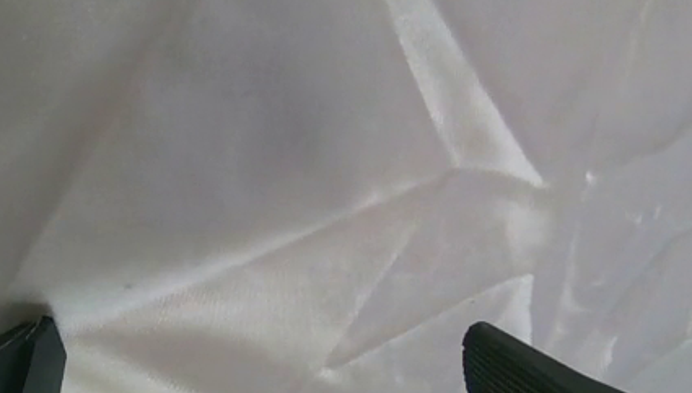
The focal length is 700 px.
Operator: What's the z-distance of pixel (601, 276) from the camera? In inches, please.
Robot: 10.4 in.
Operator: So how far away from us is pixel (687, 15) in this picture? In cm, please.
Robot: 22.6 cm.
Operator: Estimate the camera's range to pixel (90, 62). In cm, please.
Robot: 12.9 cm.
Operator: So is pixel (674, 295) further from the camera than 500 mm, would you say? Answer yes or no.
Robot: No.
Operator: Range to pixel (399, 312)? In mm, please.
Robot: 209 mm.
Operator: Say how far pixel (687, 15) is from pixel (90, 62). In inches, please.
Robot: 7.1 in.
